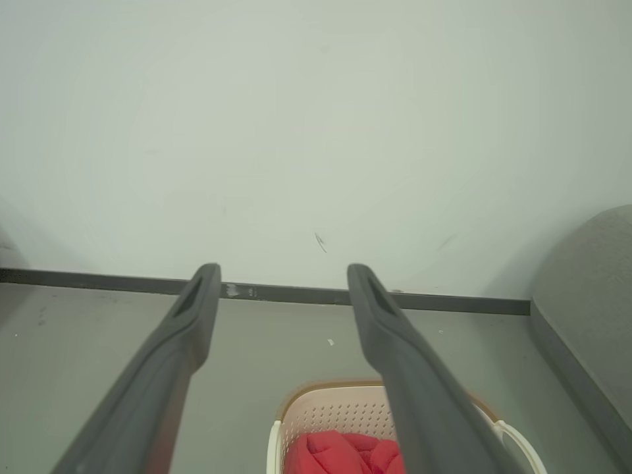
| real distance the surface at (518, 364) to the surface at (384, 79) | 62 centimeters. |
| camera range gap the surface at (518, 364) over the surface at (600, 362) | 17 centimeters. |
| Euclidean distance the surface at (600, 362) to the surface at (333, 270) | 47 centimeters. |
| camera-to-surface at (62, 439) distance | 47 centimeters. |
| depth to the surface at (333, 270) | 74 centimeters. |
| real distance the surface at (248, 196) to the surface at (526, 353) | 67 centimeters. |
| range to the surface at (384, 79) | 53 centimeters. |
